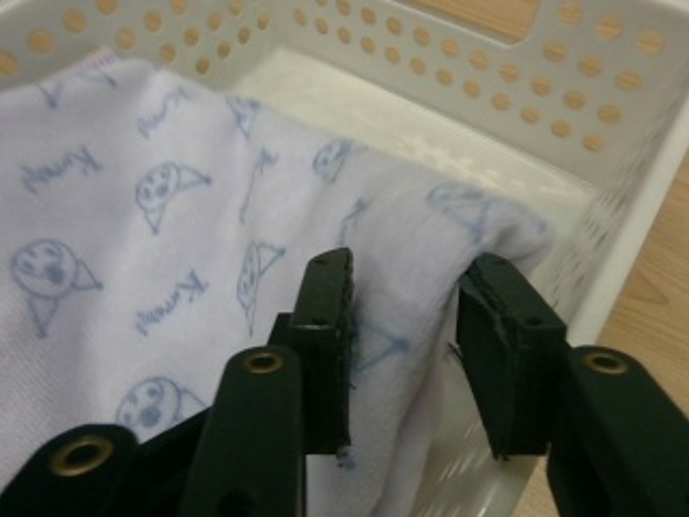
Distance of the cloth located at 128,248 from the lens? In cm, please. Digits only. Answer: 16.1
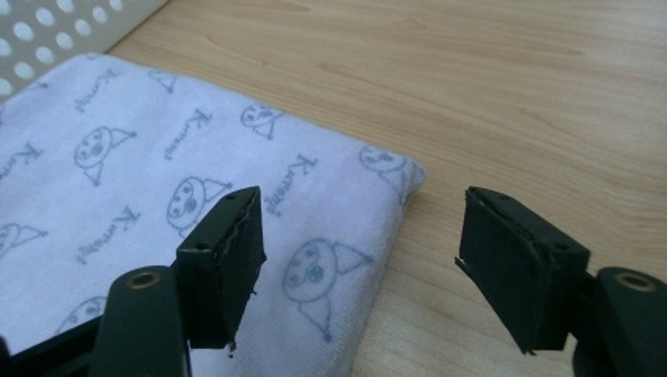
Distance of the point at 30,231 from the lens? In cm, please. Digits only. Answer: 13.3
